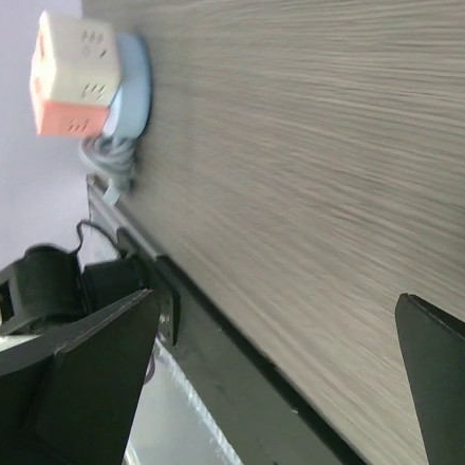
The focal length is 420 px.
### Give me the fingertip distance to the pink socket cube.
35.9 centimetres

